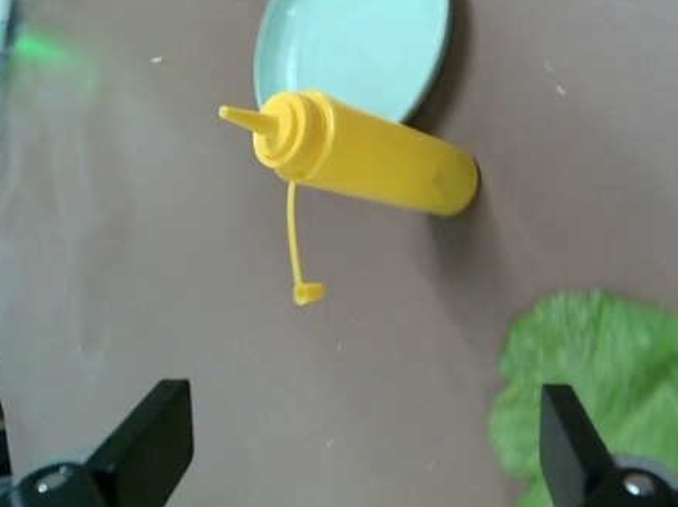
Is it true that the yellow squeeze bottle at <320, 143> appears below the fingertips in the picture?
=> No.
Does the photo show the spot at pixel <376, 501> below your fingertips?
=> Yes.
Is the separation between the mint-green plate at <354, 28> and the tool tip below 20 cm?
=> No.
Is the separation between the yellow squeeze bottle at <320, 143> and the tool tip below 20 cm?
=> Yes.
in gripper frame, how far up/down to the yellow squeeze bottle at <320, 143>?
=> Up by 6.3 cm.
